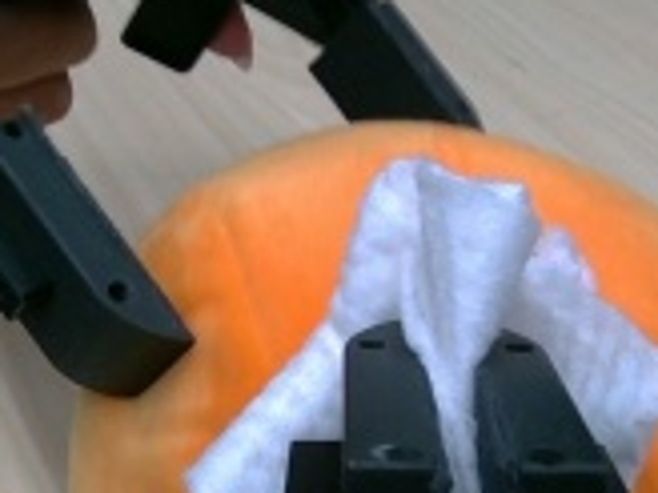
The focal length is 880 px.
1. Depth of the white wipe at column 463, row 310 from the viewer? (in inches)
about 3.7in
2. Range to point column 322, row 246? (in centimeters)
about 11.7cm
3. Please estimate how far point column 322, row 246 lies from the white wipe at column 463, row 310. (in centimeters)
about 2.8cm
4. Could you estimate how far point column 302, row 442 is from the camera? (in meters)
about 0.086m
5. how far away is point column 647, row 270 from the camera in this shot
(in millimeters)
about 108mm
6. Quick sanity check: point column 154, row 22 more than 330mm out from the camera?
no
